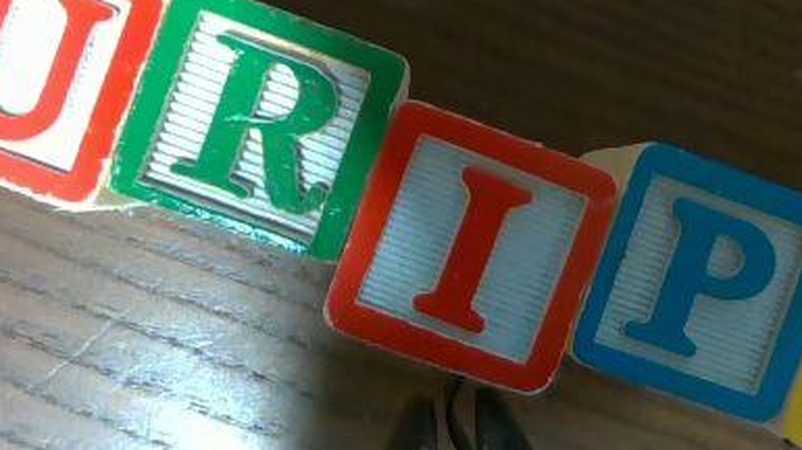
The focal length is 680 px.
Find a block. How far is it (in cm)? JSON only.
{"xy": [484, 213], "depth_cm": 8.4}
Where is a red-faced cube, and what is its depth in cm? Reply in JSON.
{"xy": [17, 42], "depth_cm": 8.0}
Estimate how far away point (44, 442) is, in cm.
11.2
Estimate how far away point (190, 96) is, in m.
0.082
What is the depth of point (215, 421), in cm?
11.4
